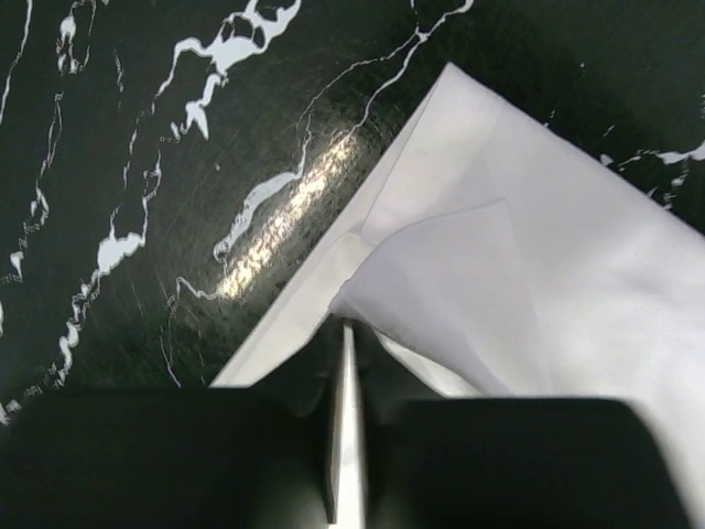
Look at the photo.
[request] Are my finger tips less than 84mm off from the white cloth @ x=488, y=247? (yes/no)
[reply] yes
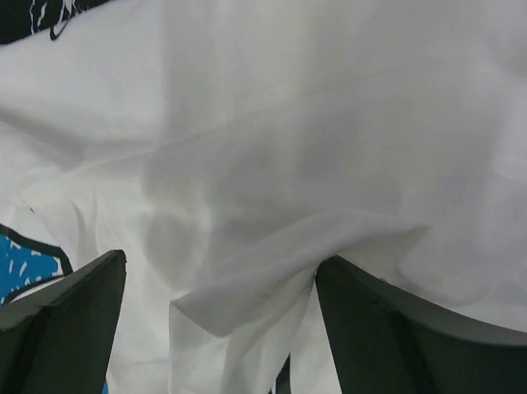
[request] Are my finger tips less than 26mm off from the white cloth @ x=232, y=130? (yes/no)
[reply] no
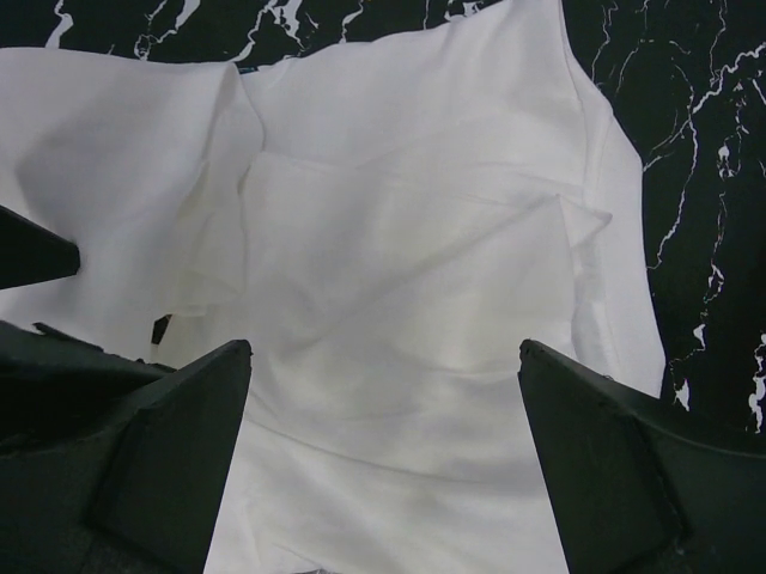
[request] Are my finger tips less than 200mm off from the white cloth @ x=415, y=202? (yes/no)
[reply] yes
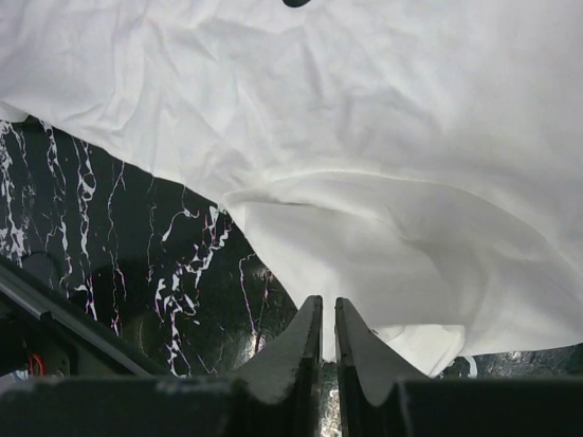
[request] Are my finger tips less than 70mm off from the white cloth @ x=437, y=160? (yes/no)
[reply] no
